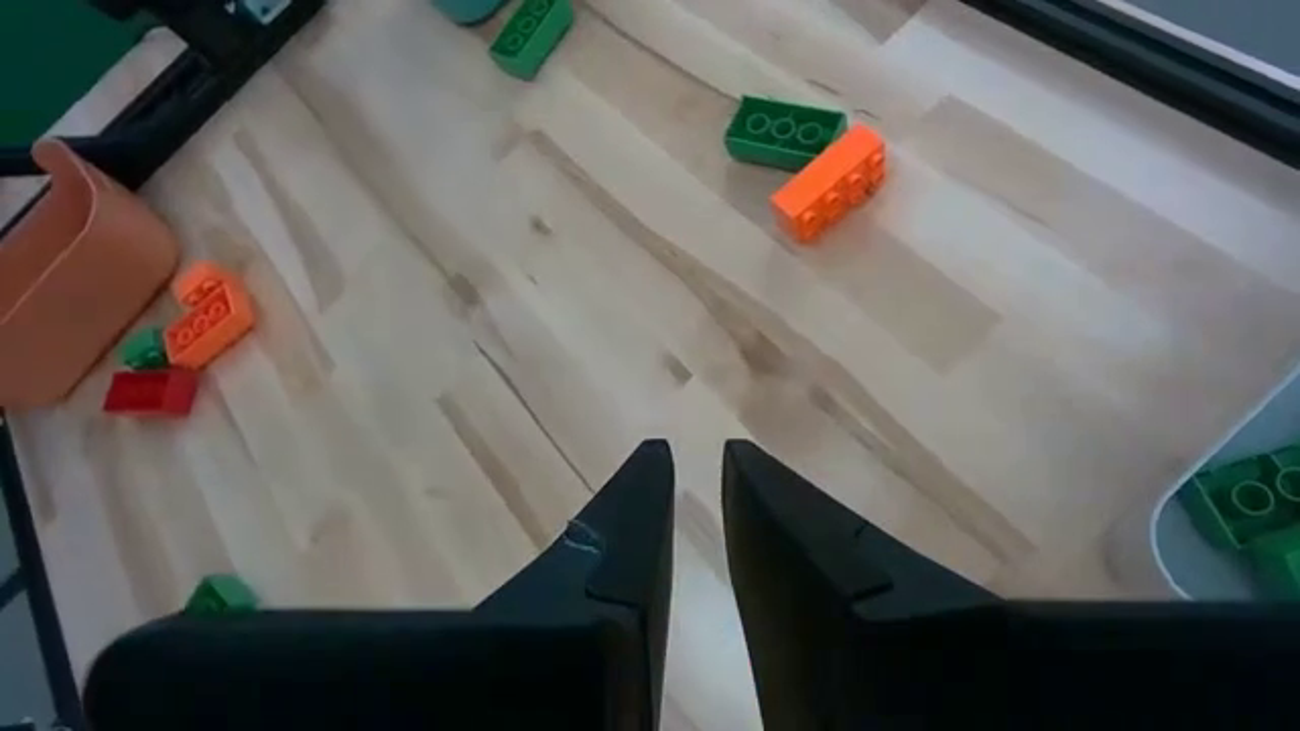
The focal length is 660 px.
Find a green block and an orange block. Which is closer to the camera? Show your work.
Green block: at (783, 133), depth ≈ 39.0 cm
Orange block: at (841, 175), depth ≈ 34.9 cm
Comparison: 34.9 < 39.0
Closer to the camera: orange block
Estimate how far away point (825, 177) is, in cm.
35.1
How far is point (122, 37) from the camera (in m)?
0.734
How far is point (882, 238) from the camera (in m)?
0.363
